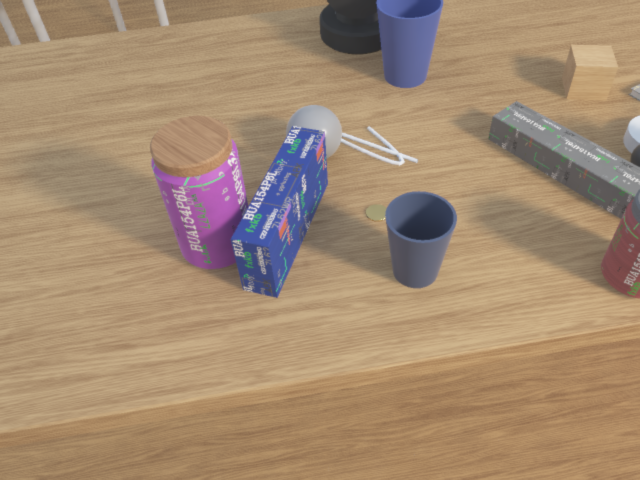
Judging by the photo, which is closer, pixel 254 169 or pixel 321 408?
pixel 254 169

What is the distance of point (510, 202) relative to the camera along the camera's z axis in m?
0.691

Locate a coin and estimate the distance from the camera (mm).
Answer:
[376,212], 689 mm

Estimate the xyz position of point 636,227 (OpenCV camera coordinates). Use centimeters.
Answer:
(28.3, -1.1, 54.4)

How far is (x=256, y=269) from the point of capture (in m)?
0.592

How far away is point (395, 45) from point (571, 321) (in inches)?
16.47

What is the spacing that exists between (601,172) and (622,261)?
0.429 ft

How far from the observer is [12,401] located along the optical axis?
55.8 centimetres

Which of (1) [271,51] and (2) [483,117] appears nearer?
(2) [483,117]

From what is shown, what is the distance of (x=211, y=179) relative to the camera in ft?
1.817

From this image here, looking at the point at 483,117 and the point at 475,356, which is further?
the point at 483,117

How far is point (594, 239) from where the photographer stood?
0.648 meters

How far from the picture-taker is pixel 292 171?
2.050 feet

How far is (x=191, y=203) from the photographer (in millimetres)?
569

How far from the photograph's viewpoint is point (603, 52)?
2.591 ft

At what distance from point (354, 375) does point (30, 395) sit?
299mm

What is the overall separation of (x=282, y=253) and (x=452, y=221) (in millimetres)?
168

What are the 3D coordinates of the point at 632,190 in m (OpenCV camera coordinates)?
(0.329, -0.052, 0.642)
